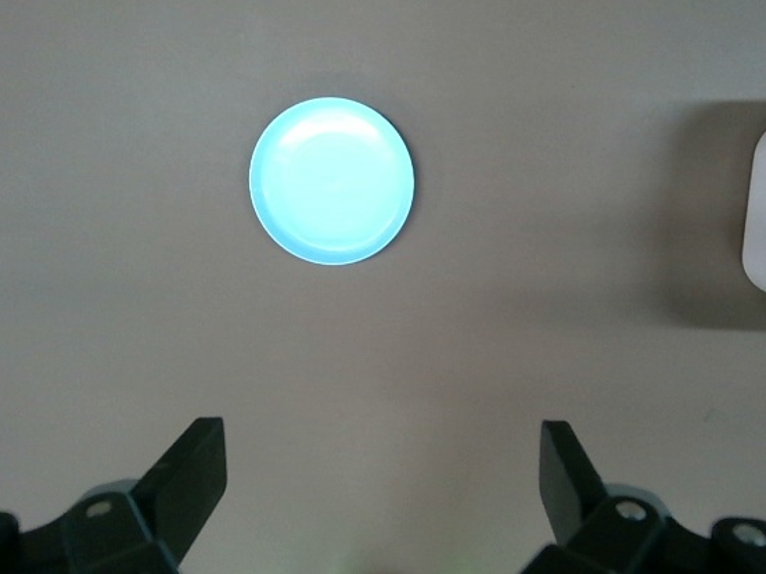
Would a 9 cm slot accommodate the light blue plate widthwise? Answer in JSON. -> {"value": false}
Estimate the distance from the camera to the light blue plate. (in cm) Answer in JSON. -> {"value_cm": 60.6}
